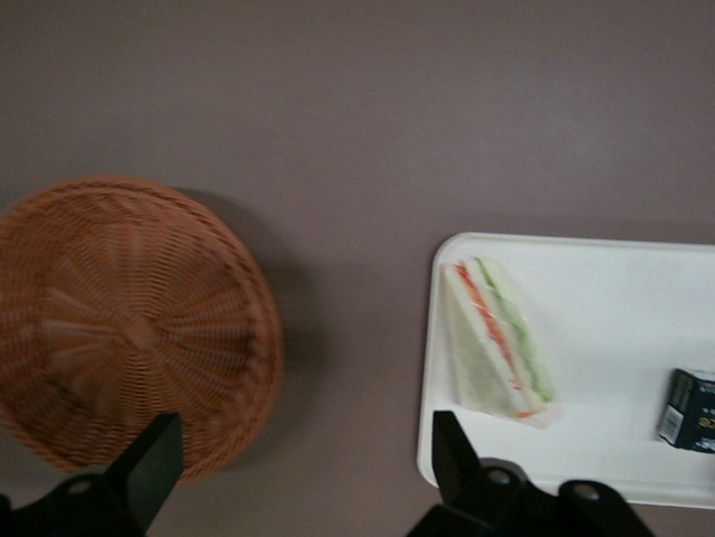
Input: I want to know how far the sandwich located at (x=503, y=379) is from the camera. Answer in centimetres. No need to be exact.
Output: 42 centimetres
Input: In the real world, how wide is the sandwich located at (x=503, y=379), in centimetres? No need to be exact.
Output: 8 centimetres
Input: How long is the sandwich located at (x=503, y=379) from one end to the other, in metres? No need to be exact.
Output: 0.16 metres
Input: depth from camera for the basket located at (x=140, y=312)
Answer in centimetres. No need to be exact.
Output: 42 centimetres
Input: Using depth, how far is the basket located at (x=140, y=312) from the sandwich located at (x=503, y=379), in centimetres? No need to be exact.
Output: 36 centimetres
